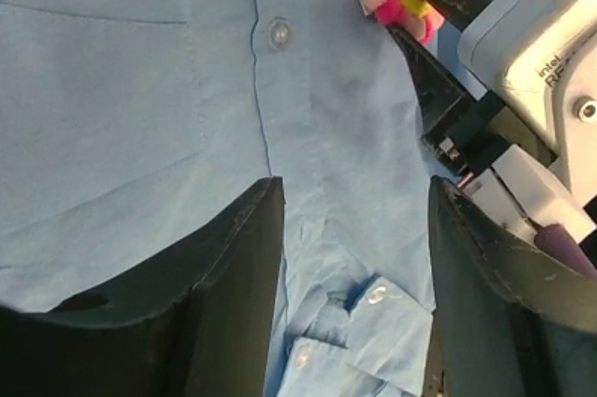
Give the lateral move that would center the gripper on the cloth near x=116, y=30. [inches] Left by 2.8 in
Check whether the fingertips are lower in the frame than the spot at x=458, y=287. No
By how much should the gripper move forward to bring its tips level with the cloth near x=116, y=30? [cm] 5.0 cm
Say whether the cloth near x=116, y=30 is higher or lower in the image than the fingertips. Higher
